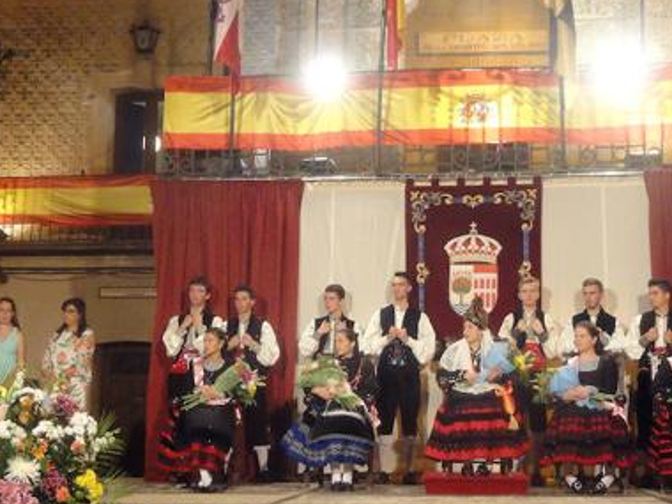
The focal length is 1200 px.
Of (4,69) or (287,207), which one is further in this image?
(4,69)

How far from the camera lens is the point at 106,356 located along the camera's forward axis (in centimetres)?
1484

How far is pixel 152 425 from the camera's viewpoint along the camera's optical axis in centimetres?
1087

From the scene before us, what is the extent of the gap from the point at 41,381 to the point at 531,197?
484 cm

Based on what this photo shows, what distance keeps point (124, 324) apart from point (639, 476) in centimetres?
682

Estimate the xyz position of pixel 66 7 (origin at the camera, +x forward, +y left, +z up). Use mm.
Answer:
(15440, 3493, 3160)

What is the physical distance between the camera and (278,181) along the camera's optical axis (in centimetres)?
1118

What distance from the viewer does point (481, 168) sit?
1130 cm

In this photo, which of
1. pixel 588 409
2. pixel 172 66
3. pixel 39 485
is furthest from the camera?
pixel 172 66

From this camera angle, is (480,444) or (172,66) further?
(172,66)

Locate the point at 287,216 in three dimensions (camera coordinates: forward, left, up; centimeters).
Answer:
(1116, 45, 33)

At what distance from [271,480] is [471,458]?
6.47ft

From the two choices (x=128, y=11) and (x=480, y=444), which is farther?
(x=128, y=11)

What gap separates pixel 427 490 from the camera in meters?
9.35

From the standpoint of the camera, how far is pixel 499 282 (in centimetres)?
1084

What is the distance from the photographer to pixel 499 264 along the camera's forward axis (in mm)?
10880

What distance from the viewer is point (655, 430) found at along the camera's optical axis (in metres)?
9.70

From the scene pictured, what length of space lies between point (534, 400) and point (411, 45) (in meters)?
5.98

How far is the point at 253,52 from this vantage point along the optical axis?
14.9 metres

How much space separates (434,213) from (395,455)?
222 centimetres

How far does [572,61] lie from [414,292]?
2.59 m

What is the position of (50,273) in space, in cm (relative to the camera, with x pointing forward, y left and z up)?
(1479, 352, -26)

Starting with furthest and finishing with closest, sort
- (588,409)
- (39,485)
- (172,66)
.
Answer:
(172,66) → (588,409) → (39,485)
